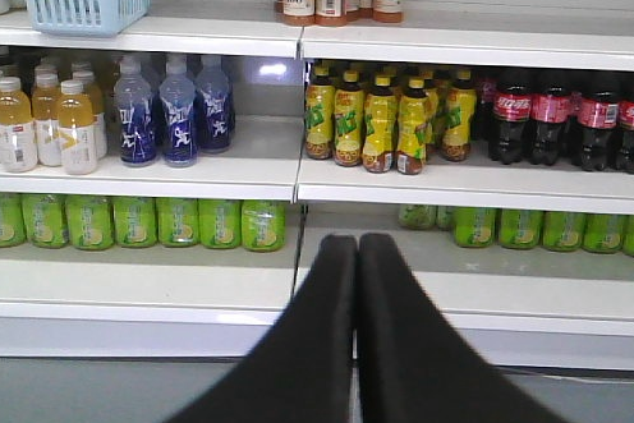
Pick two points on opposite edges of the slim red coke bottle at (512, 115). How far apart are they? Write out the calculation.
Actual size ~ 7.6 cm
Endpoints: (493, 113), (528, 118)
Size in pixels = sqrt((528 - 493)**2 + (118 - 113)**2) = 35 px
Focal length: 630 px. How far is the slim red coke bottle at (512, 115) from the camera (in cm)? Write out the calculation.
Distance from the camera = focal length * actual size / size in pixels = 630 * 7.6 / 35 = 136.8 cm
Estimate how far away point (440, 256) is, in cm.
150.2
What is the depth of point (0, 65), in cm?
130.9
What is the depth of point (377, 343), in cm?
8.5
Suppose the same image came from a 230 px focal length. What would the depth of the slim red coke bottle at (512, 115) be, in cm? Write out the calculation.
Distance from the camera = focal length * actual size / size in pixels = 230 * 7.6 / 35 = 49.9 cm
